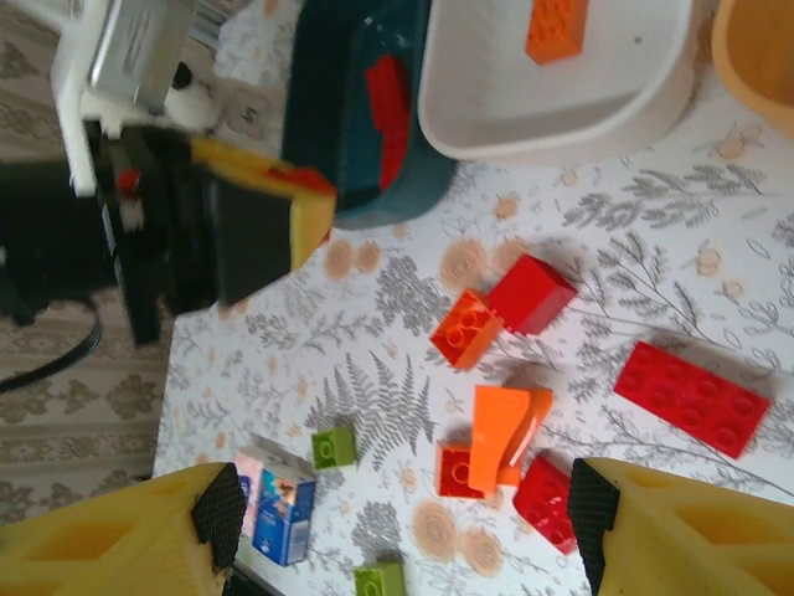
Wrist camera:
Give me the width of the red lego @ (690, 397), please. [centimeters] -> 3.1 centimeters
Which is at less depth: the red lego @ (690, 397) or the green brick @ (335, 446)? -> the red lego
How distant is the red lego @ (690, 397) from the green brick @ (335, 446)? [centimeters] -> 26.6 centimeters
